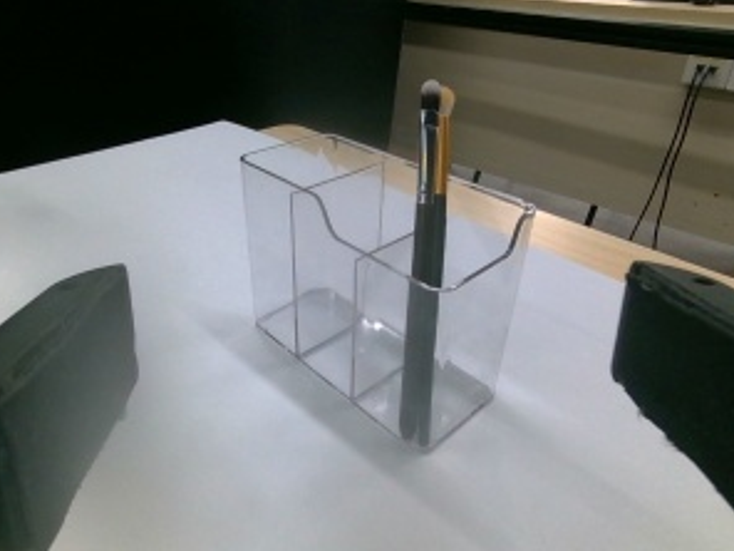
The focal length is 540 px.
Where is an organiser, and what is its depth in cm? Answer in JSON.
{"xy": [385, 291], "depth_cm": 20.5}
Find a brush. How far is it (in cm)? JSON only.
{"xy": [422, 254], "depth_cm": 23.3}
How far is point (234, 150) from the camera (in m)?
0.561
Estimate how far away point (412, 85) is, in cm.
172.5
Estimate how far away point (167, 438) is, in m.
0.238
